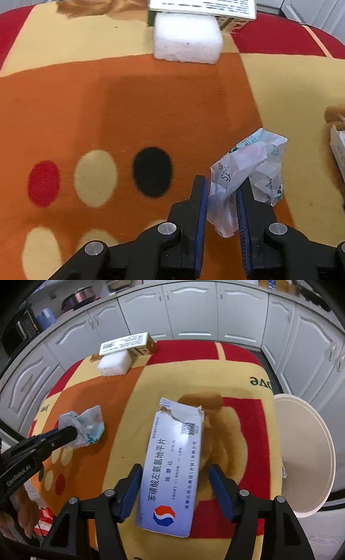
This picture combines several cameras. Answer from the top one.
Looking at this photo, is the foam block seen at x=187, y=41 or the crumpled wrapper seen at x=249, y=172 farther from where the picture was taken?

The foam block lies farther out.

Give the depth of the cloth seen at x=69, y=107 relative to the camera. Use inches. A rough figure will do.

Estimated at 7 in.

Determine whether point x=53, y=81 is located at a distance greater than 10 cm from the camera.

yes

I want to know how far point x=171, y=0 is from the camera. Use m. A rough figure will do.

Somewhere near 0.19 m.

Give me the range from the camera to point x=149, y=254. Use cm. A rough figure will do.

About 7 cm.

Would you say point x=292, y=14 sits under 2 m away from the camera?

yes

